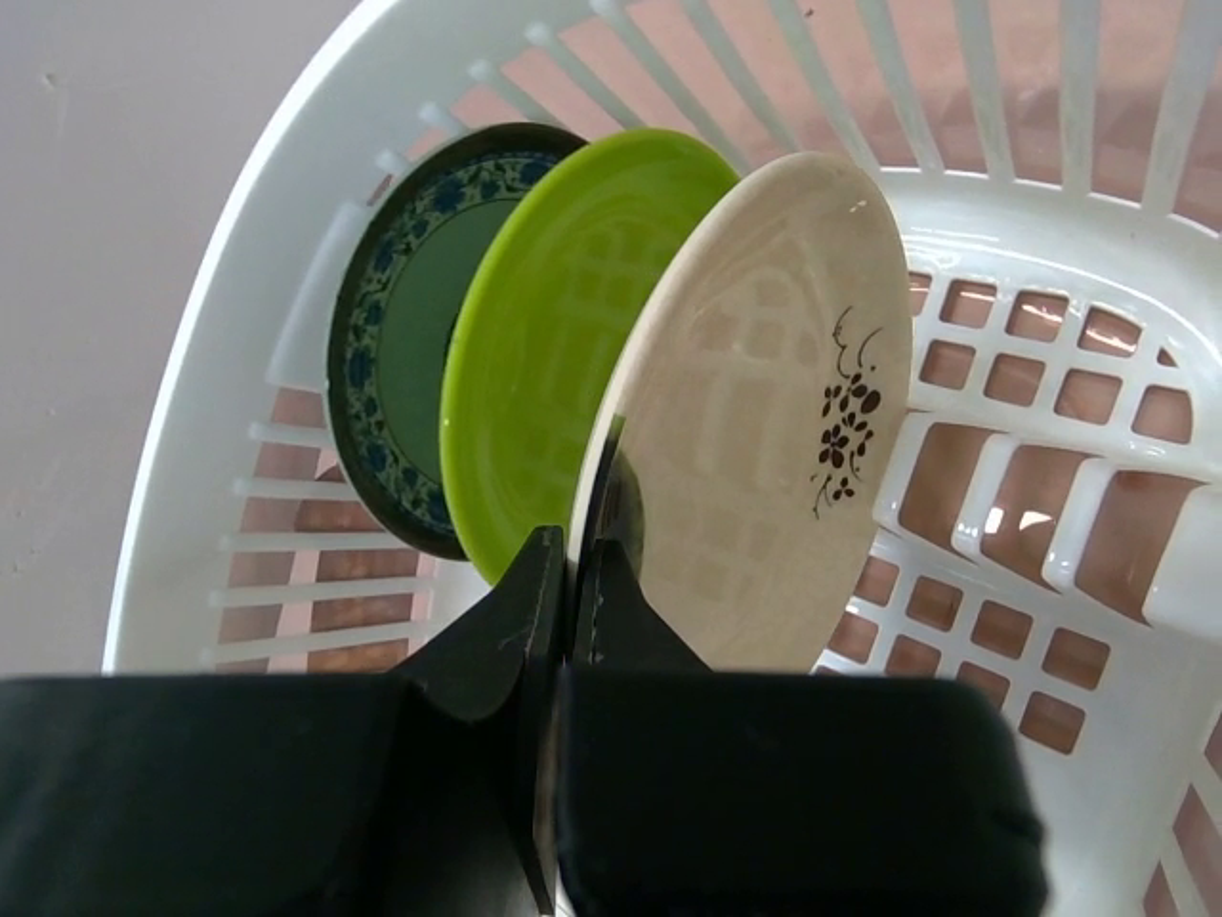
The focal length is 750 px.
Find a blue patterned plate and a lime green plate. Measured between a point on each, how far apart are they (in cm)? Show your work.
Blue patterned plate: pixel (417, 256), depth ≈ 23.4 cm
Lime green plate: pixel (575, 262), depth ≈ 20.0 cm
Offset across the image ≈ 5.2 cm
Depth offset = 23.4 − 20.0 = 3.4 cm
Distance = √(offset across the image² + depth offset²) = √(5.2² + 3.4²) = 6.2 cm
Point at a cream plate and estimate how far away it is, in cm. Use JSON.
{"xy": [757, 396], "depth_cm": 18.6}
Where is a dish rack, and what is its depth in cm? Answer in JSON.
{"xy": [1037, 138], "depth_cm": 20.5}
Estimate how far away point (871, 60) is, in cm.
19.4
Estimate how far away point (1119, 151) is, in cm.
19.4
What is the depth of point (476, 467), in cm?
19.3
